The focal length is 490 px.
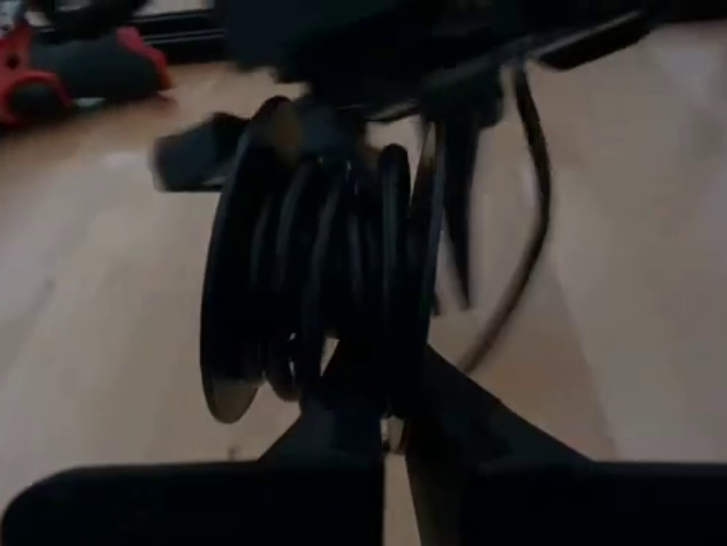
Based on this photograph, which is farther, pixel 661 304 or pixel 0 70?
pixel 0 70

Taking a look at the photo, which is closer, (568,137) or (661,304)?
(661,304)

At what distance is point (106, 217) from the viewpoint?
0.955 ft

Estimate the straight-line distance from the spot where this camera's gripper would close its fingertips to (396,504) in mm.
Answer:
87

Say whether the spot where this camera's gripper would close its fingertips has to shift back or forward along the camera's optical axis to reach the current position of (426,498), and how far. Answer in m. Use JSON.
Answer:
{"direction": "back", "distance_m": 0.029}

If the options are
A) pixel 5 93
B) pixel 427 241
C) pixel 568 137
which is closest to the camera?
pixel 427 241

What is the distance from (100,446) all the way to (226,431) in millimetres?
51

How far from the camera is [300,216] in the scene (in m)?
0.100

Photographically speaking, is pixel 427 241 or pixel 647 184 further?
pixel 647 184

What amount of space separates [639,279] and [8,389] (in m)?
0.294

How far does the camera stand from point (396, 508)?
170 millimetres

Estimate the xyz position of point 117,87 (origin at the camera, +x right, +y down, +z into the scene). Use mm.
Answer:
(-189, -142, 369)

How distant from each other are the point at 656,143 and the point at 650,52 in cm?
12.3

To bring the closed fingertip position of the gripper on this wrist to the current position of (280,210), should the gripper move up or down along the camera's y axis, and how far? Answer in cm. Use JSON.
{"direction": "up", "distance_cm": 3.3}

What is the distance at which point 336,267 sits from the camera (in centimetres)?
9.7

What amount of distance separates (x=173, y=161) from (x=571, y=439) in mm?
183

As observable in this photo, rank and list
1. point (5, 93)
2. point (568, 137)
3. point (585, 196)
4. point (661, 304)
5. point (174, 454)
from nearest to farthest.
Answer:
point (174, 454)
point (661, 304)
point (585, 196)
point (568, 137)
point (5, 93)

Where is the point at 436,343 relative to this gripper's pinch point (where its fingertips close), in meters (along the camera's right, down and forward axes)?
(0.025, 0.011, 0.106)

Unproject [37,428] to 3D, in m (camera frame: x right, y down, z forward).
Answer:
(-0.138, 0.065, 0.200)

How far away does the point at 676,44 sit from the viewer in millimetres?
381

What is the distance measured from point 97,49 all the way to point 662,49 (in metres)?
0.428

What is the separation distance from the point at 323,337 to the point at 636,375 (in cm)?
16.0

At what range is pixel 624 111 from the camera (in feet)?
1.068

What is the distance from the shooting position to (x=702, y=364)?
20.0 cm

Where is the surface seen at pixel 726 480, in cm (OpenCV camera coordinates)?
(2.6, 1.5, 3.6)

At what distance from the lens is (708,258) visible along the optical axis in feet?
0.777

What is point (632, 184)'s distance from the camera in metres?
0.277
